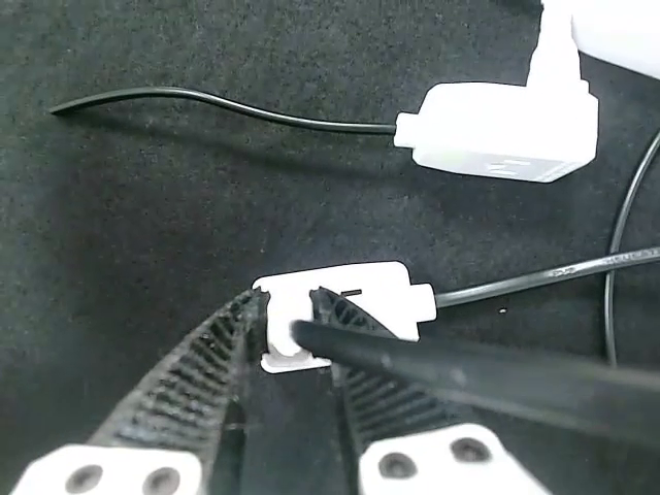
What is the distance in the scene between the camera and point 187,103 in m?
0.172

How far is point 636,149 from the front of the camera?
157 mm

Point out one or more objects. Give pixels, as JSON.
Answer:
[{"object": "black cable", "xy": [485, 376]}]

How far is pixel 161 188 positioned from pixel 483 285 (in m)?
0.117

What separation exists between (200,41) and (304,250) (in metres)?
0.087

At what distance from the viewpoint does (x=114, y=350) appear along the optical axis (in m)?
0.165

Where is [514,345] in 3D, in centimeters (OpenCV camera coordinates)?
(6.2, 3.4, 15.3)

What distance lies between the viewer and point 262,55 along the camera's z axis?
0.172 m

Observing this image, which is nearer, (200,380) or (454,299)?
(200,380)

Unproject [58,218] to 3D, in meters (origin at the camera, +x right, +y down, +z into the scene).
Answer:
(-0.097, -0.008, 0.172)

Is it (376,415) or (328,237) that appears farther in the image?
(328,237)

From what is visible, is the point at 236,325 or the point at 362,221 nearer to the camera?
the point at 236,325

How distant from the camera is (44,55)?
0.590ft

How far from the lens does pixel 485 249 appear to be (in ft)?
0.516

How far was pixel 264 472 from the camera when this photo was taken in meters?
0.155

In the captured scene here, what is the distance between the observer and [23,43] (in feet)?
0.595

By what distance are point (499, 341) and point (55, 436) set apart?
0.155 meters
